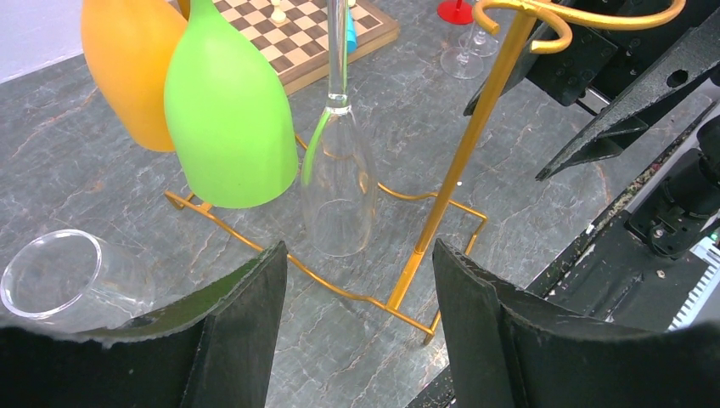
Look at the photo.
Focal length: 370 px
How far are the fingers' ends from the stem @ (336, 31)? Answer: About 9.7 centimeters.
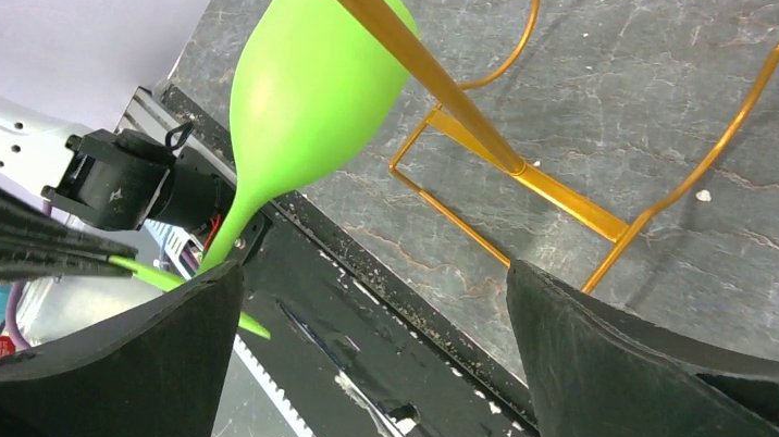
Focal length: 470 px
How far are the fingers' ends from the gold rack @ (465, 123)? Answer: About 9.7 centimeters.
